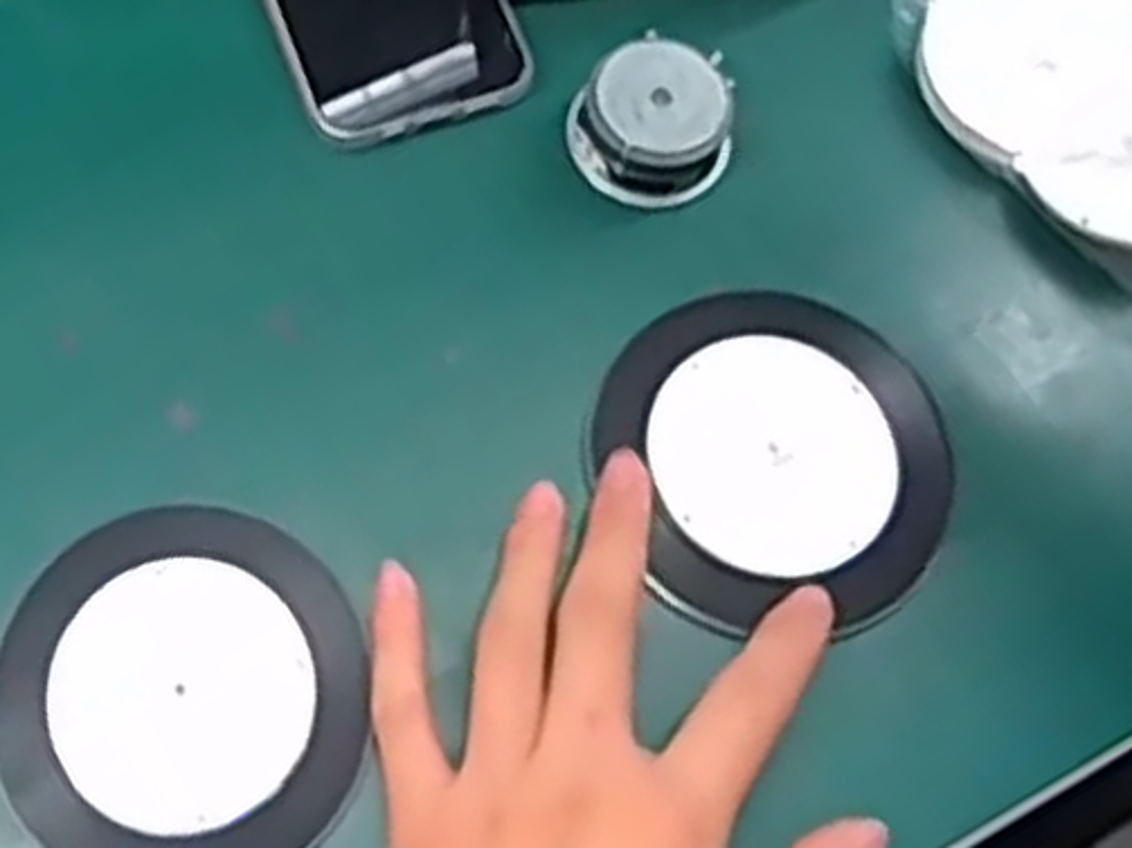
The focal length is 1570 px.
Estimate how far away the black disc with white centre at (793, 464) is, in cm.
44.7
